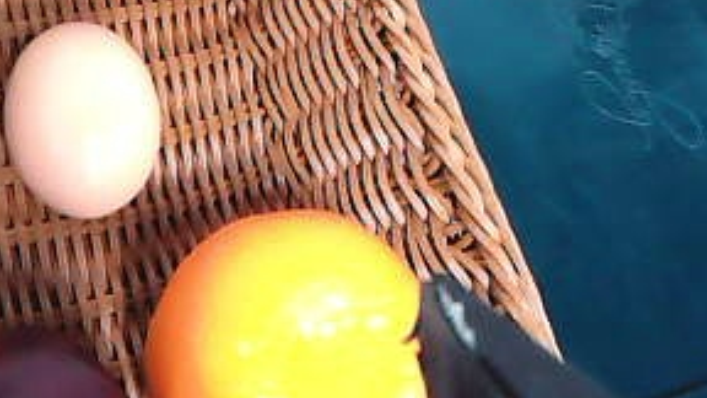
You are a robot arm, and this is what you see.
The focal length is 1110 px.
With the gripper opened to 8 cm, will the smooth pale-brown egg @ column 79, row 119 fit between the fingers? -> yes
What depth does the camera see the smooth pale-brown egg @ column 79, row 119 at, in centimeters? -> 30.5 cm
